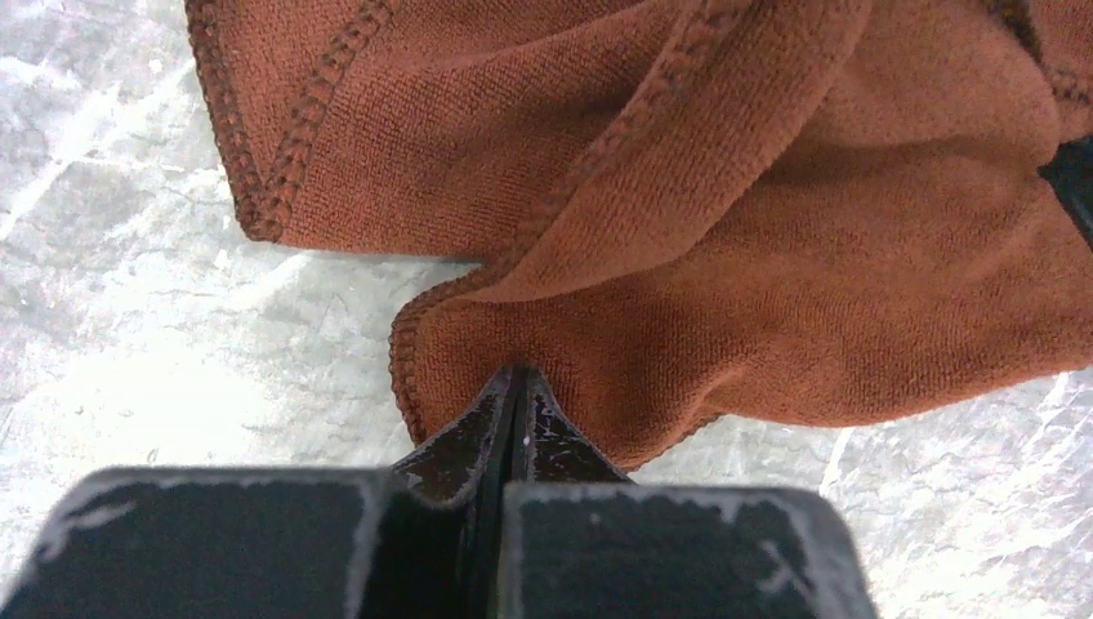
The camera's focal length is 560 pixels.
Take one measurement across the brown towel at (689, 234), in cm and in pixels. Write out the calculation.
Actual size ~ 21.8 cm
Endpoints: (248, 234), (1079, 234)
Apparent size = 1079 - 248 = 831 px
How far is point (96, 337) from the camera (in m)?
0.126
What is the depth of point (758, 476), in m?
0.185
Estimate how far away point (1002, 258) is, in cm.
15.2
